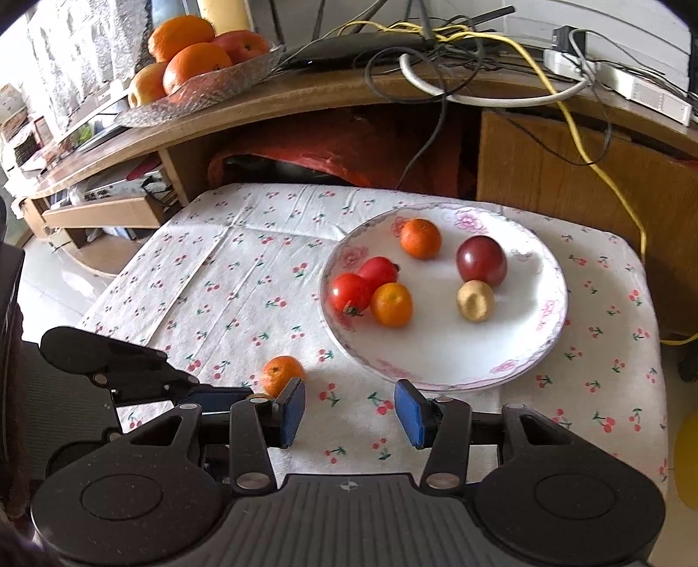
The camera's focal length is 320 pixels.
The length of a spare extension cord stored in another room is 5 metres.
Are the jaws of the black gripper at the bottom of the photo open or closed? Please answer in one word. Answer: Open
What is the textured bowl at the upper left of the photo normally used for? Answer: It is normally used for holding or serving food, such as fruit.
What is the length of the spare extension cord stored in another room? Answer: The spare extension cord is 5 metres long.
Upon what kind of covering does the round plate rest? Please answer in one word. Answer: Tablecloth
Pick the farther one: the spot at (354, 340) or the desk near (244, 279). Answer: The desk near (244, 279)
